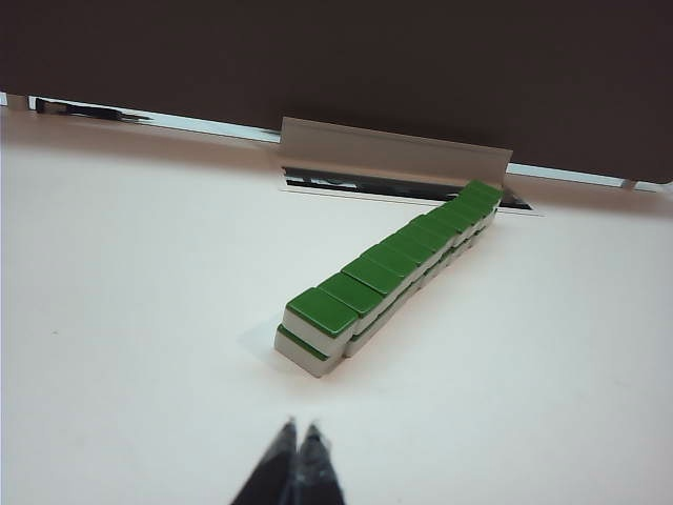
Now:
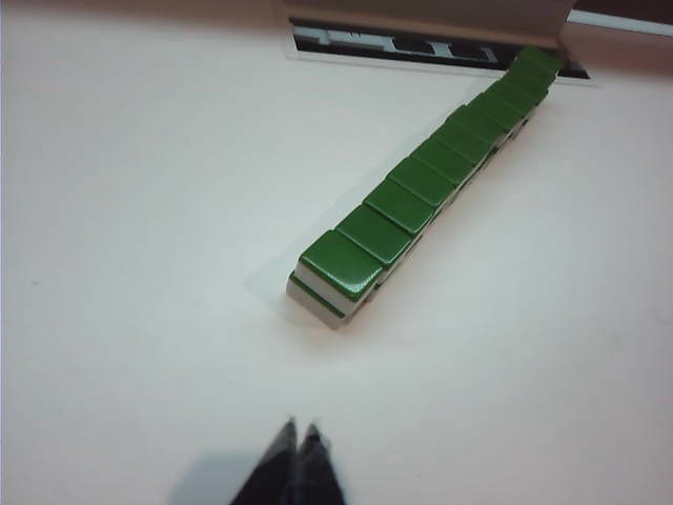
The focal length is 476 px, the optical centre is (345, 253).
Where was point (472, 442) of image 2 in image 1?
[450, 474]
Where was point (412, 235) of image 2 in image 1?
[383, 295]
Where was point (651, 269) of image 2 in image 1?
[606, 344]
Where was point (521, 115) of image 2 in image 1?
[470, 222]
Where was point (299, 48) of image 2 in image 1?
[288, 184]
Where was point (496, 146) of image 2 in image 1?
[454, 246]
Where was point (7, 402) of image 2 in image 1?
[18, 420]
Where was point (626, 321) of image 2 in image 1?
[588, 383]
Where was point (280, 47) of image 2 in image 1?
[272, 183]
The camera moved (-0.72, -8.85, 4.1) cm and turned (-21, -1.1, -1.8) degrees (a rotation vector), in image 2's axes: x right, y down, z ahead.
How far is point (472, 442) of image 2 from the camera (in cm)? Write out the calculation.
Same point in image 1: (450, 474)
Lens distortion: small
With the camera's turn undone = (450, 474) rotated by (21, 1.1, 1.8) degrees = (446, 289)
Shift in y = 289 - 442 = -153 px
Pixels from centre = 289 - 253 = 36 px
Depth = (focal length × move down - pixels from centre × move ahead) / shift = (476 × (-8.85) - 36 × 4.1) / (-153) = (-4212.6 - 147.6) / (-153) = -4360.2 / (-153) = 28.5 cm
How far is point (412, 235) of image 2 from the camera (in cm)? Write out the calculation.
Same point in image 1: (383, 295)
Lens distortion: small
With the camera's turn undone = (383, 295) rotated by (21, 1.1, 1.8) degrees = (395, 118)
Shift in y = 118 - 235 = -117 px
Pixels from centre = 118 - 253 = -135 px
Depth = (focal length × move down - pixels from centre × move ahead) / shift = (476 × (-8.85) - (-135) × 4.1) / (-117) = (-4212.6 - (-553.5)) / (-117) = -3659.1 / (-117) = 31.3 cm
